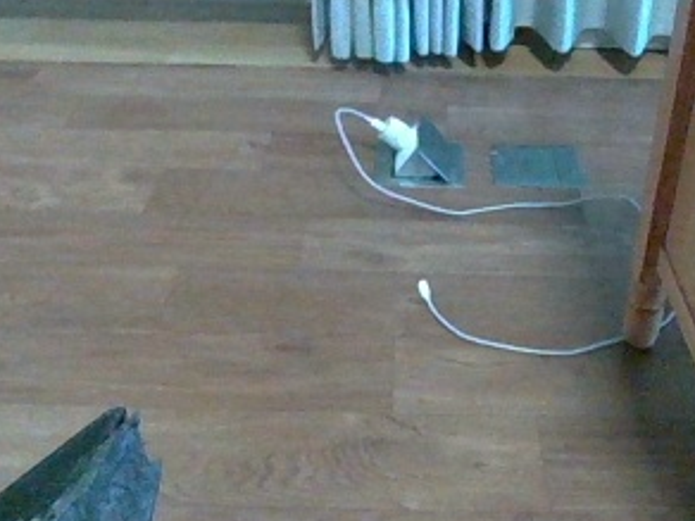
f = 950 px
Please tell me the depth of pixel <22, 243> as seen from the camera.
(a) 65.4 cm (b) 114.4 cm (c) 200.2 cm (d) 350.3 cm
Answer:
(b) 114.4 cm
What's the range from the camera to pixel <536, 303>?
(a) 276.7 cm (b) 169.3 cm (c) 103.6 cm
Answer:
(c) 103.6 cm
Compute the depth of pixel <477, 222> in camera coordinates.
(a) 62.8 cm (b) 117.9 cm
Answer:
(b) 117.9 cm
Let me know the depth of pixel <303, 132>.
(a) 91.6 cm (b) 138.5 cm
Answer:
(b) 138.5 cm
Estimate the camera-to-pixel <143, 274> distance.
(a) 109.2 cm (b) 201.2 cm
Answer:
(a) 109.2 cm
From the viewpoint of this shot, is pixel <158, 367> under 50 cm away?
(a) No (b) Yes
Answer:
(a) No
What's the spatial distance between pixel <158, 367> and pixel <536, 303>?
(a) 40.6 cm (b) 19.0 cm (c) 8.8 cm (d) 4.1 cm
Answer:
(a) 40.6 cm
